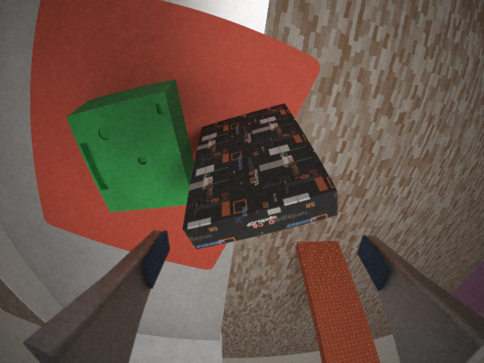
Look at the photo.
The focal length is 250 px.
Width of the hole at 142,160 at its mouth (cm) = 1.3
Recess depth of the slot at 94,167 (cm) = 1.5
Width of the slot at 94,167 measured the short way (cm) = 1.4
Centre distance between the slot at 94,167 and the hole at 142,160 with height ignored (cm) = 7.7
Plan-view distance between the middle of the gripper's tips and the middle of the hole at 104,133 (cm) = 17.9
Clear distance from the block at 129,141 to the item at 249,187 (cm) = 2.3
